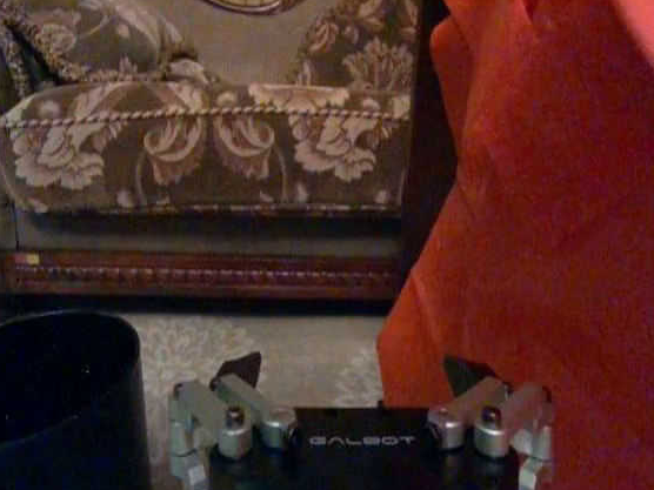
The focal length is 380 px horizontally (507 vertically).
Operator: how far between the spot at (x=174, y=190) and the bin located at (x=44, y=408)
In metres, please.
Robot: 0.415 m
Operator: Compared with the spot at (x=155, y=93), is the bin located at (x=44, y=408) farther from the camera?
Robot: No
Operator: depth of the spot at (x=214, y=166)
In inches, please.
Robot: 33.5 in
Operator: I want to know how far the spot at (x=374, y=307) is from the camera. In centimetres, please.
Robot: 116.8 cm
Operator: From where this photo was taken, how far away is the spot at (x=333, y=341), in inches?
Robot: 39.9 in
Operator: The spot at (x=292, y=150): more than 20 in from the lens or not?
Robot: Yes
